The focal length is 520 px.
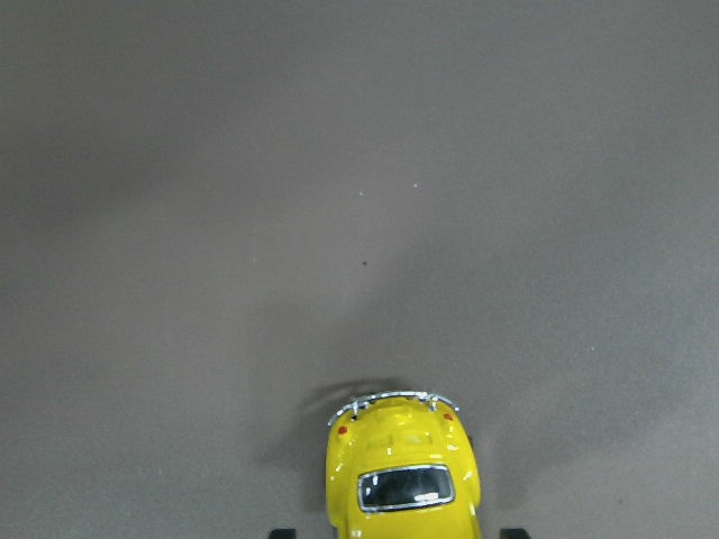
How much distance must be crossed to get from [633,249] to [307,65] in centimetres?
13.5

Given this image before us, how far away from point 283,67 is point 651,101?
13.5cm

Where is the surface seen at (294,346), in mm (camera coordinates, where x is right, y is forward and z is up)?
(-23, 182, -26)

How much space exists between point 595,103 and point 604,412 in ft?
0.364

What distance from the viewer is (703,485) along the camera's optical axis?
0.178 meters

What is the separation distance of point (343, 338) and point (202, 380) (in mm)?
50

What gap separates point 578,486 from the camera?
0.178 metres

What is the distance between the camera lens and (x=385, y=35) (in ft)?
0.631

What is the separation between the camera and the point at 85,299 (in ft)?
0.599

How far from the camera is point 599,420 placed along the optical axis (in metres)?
0.180

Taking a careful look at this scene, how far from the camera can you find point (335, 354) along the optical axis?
182 millimetres

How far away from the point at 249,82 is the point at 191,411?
0.391 ft

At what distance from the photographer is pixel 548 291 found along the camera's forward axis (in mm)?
184

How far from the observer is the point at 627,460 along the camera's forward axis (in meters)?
0.179

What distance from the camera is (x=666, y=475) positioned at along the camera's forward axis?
179 millimetres

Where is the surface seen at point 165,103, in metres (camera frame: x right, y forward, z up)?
(-0.070, 0.189, 0.061)

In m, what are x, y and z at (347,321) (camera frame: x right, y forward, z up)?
(-0.004, 0.183, -0.018)

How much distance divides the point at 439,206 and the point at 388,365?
60mm
